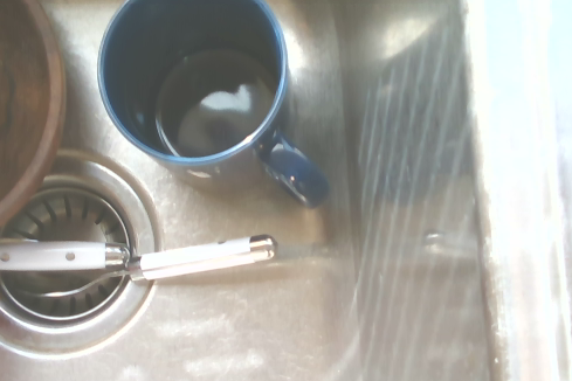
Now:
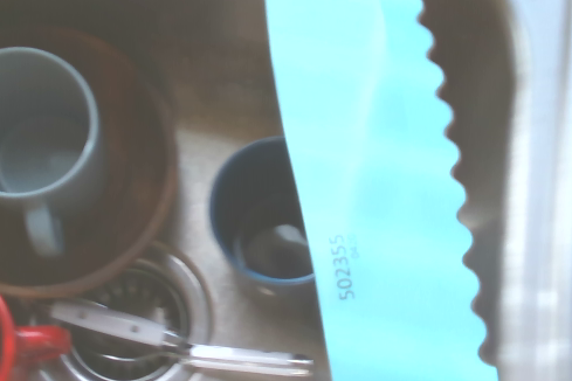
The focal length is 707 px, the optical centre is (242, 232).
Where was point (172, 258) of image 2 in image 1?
[92, 165]
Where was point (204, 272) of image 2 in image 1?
[133, 171]
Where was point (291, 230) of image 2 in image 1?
[222, 97]
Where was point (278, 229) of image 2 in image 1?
[206, 100]
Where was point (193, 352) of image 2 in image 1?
[143, 264]
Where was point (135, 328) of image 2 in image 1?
[70, 256]
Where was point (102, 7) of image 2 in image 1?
out of view
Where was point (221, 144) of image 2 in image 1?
[109, 14]
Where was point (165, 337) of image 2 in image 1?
[107, 255]
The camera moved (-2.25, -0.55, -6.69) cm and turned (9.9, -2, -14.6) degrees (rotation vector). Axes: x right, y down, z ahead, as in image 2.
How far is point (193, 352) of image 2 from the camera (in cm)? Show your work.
In image 1: (143, 264)
Lens distortion: small
Without the rotation = (143, 264) rotated by (-9.9, 2, 14.6) degrees = (146, 363)
Parallax in x = 146 - 193 = -47 px
Pixels from centre = 146 - 242 = -96 px
Depth = (focal length * move right - pixels from centre * move ahead) / parallax = (707 * (-2.25) - (-96) * (-6.69)) / (-47) = (-1590.75 - 642.24) / (-47) = -2232.99 / (-47) = 47.5 cm
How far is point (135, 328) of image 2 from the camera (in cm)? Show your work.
In image 1: (70, 256)
Lens distortion: small
Without the rotation = (70, 256) rotated by (-9.9, 2, 14.6) degrees = (77, 336)
Parallax in x = 77 - 135 = -58 px
Pixels from centre = 77 - 242 = -165 px
Depth = (focal length * move right - pixels from centre * move ahead) / parallax = (707 * (-2.25) - (-165) * (-6.69)) / (-58) = (-1590.75 - 1103.85) / (-58) = -2694.6 / (-58) = 46.5 cm
